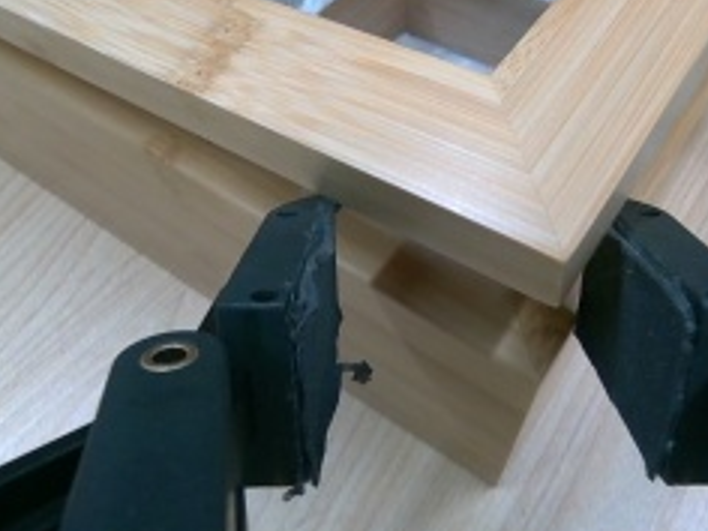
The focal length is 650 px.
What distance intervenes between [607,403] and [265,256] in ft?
0.407

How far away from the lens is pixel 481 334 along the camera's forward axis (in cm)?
10.2

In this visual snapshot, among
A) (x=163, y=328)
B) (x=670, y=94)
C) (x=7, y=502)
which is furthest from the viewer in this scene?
(x=163, y=328)

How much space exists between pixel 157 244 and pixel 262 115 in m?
0.102

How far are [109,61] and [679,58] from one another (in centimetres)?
9.1

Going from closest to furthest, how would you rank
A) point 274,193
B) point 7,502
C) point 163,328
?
point 7,502 < point 274,193 < point 163,328

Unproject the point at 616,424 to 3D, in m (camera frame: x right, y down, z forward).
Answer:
(0.071, 0.043, 0.169)

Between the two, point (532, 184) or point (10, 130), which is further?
point (10, 130)

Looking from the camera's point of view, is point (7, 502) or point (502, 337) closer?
point (7, 502)

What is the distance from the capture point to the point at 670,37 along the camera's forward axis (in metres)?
0.096

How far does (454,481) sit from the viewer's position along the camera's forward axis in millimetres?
166

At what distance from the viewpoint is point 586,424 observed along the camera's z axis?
17.0 centimetres

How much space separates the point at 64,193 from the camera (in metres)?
0.216

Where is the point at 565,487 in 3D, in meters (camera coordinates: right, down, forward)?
(0.054, 0.057, 0.162)

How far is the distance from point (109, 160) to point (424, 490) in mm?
112

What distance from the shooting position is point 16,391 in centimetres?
19.2

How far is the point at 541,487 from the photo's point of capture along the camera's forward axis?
0.163 metres

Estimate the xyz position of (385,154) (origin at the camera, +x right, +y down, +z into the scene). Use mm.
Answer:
(5, -15, 91)

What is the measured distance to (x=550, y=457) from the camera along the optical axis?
0.546ft

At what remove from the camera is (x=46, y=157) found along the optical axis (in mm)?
195

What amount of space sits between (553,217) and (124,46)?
0.075 metres

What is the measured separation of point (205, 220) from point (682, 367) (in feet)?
0.326

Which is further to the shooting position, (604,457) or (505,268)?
(604,457)
